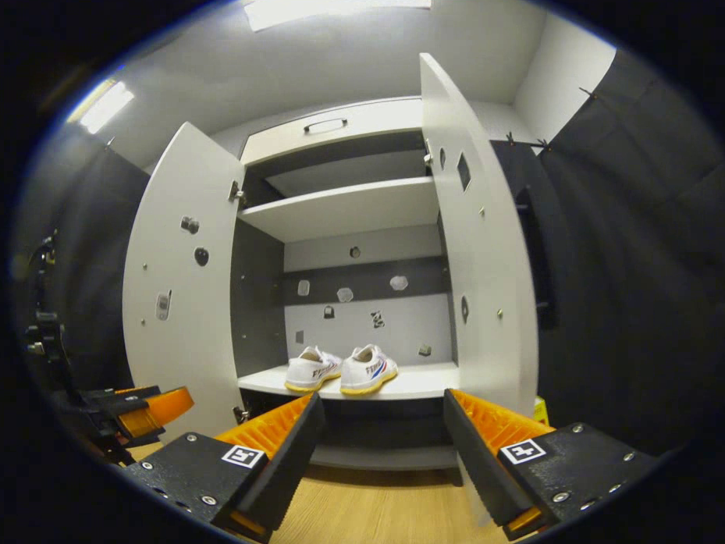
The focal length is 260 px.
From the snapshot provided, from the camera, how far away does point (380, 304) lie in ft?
2.295

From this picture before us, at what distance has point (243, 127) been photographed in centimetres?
198.8

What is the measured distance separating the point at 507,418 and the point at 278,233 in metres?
0.740

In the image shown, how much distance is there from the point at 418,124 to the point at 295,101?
2157 mm

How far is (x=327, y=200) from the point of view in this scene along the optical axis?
53.4 cm

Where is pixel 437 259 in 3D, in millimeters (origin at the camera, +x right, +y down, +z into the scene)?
(212, -41, 684)

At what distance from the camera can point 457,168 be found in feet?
0.826

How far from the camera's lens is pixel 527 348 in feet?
0.435

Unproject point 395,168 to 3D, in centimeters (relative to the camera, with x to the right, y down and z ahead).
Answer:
(9.1, -33.9, 66.4)

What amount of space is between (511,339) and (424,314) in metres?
0.525

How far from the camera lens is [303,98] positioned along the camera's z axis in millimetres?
1803

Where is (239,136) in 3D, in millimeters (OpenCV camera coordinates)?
(-1281, -1553, 1968)

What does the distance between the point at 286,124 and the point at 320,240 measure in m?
0.426

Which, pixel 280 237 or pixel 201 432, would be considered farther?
pixel 280 237

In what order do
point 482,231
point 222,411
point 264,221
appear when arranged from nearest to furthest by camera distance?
point 482,231 → point 222,411 → point 264,221

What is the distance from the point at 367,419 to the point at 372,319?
37.8cm

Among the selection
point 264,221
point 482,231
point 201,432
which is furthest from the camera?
point 264,221

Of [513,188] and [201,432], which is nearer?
[201,432]

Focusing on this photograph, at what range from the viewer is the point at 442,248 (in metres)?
0.633

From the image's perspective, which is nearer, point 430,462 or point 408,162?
point 430,462

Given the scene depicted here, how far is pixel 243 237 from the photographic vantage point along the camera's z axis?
585 millimetres

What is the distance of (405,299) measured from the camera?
68.6 centimetres

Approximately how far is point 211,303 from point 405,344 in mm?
510
